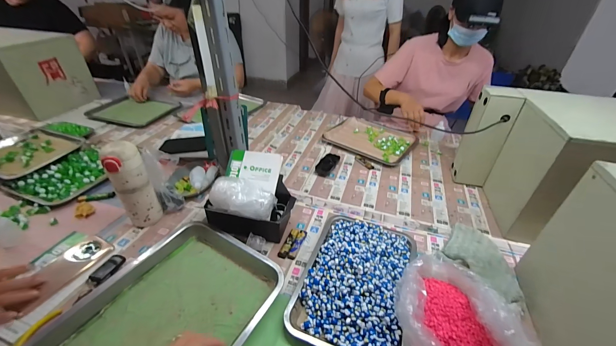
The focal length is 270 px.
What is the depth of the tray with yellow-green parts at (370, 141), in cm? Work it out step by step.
Endpoints: (327, 129), (408, 153)
Actual size ≈ 32.4 cm
Size in pixels = √((408 - 327)² + (153 - 129)²) = 84 px
Depth = focal length × actual size / size in pixels = 270 × 32.4 / 84 = 104.1 cm
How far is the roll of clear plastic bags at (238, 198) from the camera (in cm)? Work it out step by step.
Endpoints: (210, 189), (275, 205)
Actual size ≈ 15.1 cm
Size in pixels = √((275 - 210)² + (205 - 189)²) = 67 px
Depth = focal length × actual size / size in pixels = 270 × 15.1 / 67 = 60.9 cm
